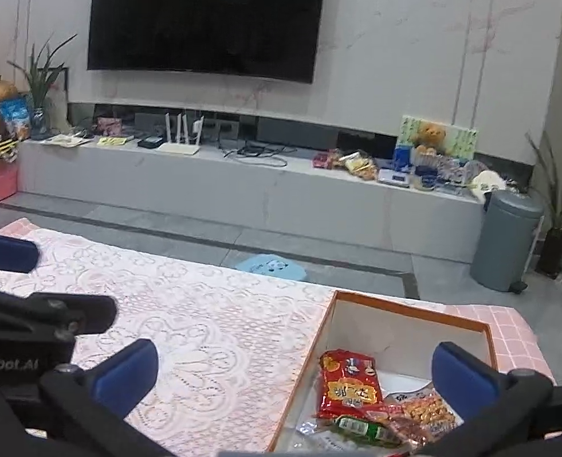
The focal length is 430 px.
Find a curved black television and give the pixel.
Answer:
[209,5]

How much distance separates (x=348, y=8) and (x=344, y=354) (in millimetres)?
1756

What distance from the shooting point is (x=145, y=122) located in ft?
7.262

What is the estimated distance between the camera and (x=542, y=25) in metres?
1.652

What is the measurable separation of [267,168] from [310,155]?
0.311 m

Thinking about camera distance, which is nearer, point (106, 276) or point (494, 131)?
point (106, 276)

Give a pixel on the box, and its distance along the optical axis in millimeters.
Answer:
(408,341), 526 millimeters

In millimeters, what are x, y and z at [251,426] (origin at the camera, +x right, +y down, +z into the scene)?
(-33, 209, 424)

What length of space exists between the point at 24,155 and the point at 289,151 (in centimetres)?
150.5

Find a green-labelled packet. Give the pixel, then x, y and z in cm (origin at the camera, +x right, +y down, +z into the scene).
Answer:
[361,429], at (8.1, 20.7, 40.6)

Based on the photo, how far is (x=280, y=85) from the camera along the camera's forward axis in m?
2.008

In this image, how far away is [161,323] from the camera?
0.580 m

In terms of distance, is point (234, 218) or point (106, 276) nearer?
point (106, 276)

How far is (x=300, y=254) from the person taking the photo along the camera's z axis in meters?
1.822

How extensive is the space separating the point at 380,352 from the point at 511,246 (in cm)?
133.0

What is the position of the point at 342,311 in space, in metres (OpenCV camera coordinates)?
(0.078, 0.105, 0.539)

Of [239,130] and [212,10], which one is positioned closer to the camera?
[212,10]

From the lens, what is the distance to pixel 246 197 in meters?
1.974

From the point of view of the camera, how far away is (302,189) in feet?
6.275

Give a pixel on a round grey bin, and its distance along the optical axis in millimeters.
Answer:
(507,237), 1584 millimeters

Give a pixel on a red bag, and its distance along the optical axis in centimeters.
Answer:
(352, 386), 46.8 centimeters

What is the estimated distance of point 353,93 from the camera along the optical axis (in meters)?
1.957
